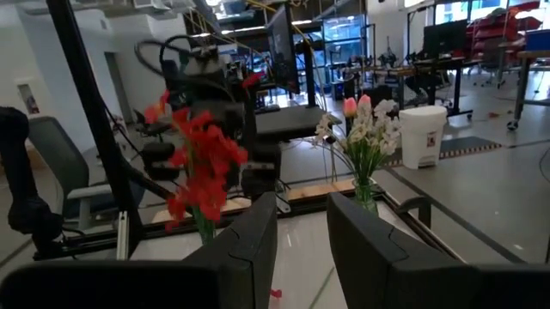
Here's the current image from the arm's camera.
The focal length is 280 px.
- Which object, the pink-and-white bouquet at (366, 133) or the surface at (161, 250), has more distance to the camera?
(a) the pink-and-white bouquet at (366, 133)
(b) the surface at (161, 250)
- (b)
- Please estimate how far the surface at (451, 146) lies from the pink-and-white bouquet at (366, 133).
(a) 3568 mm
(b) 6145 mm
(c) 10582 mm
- (a)
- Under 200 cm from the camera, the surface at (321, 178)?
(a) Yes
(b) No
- (b)
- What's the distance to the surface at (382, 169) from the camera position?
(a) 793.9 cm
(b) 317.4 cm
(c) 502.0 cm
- (b)
